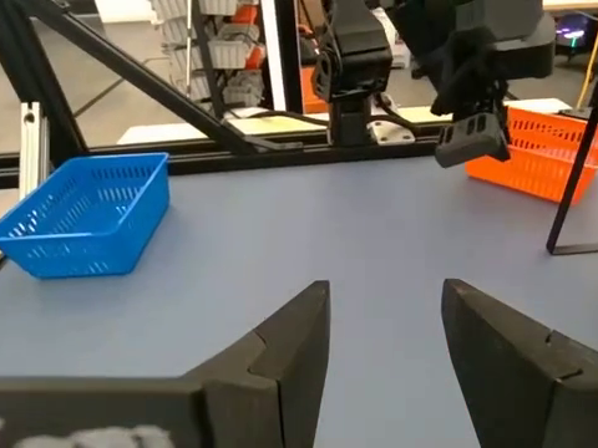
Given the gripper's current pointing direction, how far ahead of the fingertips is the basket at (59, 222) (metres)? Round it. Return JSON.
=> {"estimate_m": 0.29}
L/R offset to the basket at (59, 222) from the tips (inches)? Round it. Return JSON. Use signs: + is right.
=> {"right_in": -12}
